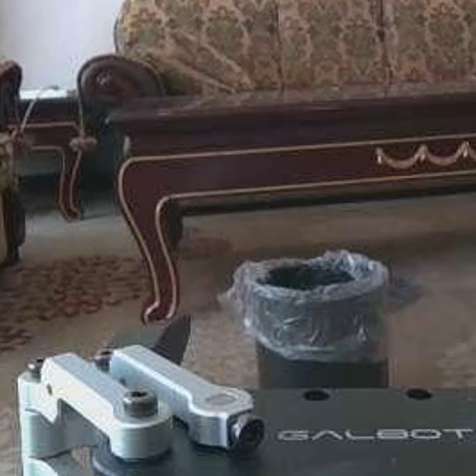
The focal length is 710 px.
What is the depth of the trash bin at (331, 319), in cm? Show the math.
Physical span ≈ 22.7 cm
Opposite edges: (241, 319), (385, 319)
Apparent span = 385 - 241 = 144 px
Distance from the camera = focal length · physical span / apparent span = 710 · 22.7 / 144 = 111.9 cm
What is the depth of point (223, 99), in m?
2.029
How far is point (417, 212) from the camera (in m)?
2.757
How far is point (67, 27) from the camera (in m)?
3.584
